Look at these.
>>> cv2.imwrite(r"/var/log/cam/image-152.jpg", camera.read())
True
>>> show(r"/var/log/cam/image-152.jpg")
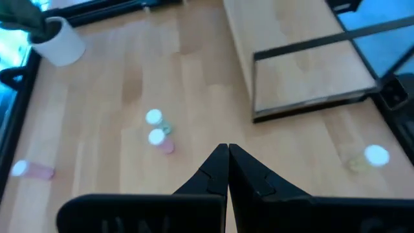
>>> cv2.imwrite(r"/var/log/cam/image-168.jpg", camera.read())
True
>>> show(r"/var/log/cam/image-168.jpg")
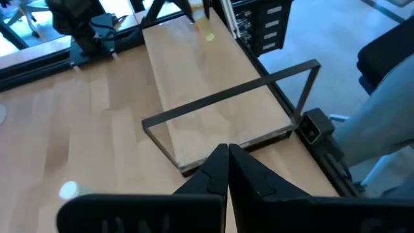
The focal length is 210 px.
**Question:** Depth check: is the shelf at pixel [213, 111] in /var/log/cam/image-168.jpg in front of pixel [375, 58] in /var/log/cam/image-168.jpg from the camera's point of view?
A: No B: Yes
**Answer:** B

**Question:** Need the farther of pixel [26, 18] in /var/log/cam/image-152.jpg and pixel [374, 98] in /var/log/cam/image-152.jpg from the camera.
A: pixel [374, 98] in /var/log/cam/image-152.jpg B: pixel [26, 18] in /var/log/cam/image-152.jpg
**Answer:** B

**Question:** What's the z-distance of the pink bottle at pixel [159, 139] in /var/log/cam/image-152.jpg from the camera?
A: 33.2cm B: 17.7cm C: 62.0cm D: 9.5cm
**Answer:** A

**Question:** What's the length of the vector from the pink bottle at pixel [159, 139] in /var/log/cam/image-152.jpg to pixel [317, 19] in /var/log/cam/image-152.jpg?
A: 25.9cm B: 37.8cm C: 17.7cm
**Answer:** B

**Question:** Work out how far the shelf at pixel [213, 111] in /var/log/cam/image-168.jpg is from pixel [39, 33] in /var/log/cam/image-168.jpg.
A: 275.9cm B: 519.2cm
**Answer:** A

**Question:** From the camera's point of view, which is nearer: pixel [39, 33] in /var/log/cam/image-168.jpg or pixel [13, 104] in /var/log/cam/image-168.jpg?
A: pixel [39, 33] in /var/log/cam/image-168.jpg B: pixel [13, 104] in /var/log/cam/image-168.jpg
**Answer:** B

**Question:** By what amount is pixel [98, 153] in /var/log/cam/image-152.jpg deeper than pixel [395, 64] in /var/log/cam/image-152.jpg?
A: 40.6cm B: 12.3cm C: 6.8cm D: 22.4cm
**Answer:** B

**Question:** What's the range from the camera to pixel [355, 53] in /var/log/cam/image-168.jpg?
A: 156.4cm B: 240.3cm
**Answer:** A

